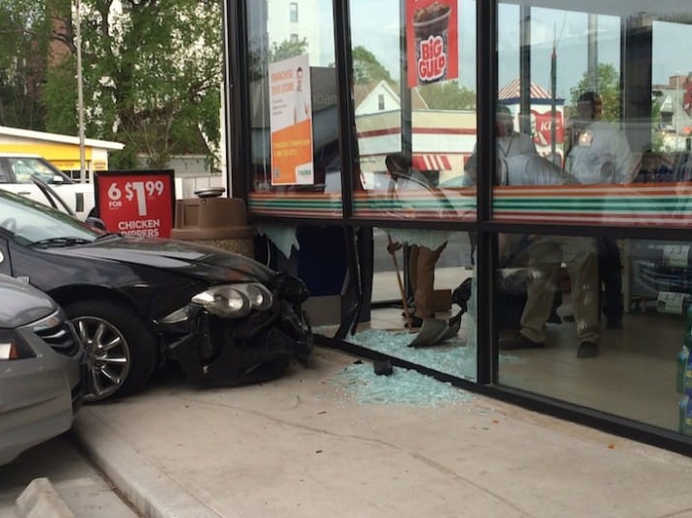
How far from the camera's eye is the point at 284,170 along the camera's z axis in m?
7.99

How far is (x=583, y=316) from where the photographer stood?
5.95m

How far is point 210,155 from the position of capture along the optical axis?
37.7m

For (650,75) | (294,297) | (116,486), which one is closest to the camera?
(116,486)

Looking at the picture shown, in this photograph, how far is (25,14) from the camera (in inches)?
1463

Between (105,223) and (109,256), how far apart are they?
9.98 feet

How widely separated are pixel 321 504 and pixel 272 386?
231 centimetres

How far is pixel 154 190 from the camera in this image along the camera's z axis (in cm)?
880

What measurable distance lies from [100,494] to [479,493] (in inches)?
79.0

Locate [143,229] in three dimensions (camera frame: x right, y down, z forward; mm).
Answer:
(-2240, -329, 8750)

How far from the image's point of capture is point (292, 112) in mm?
7753

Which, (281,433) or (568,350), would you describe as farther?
(568,350)

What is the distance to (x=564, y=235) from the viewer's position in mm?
5000

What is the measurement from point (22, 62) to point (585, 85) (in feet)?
137

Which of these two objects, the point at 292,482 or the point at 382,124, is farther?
the point at 382,124

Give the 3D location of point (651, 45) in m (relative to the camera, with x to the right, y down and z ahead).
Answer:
(2.10, -1.47, 5.43)

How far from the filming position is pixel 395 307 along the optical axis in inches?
338

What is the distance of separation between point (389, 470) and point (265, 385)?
2.04m

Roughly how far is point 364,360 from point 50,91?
33.5 meters

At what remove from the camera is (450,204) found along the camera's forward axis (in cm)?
596

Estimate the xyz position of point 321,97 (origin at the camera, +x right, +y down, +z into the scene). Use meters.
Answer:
(-0.23, -1.51, 7.39)

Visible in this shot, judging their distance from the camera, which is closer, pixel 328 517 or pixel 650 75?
pixel 328 517

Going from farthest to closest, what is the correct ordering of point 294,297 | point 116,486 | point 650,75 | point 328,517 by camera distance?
point 294,297
point 650,75
point 116,486
point 328,517
